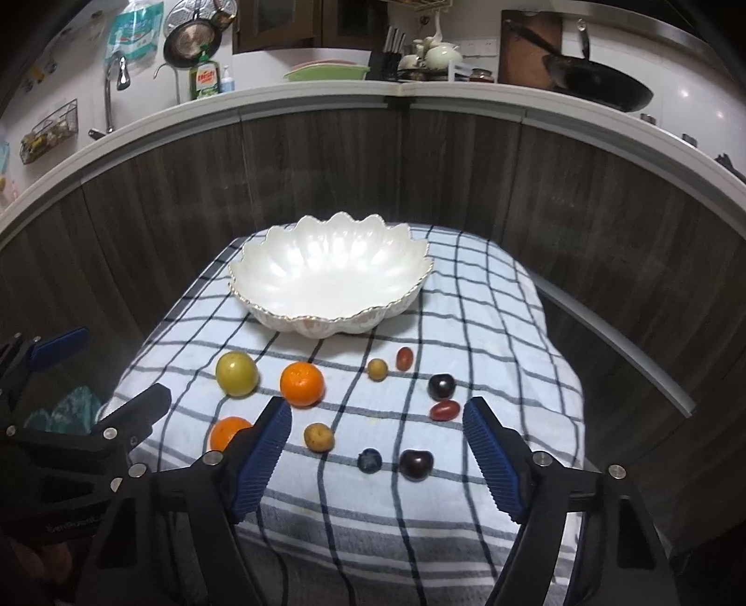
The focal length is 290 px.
the orange at (301, 382) width: 1.7 inches.
viewer distance to the orange at (301, 382): 10.4 inches.
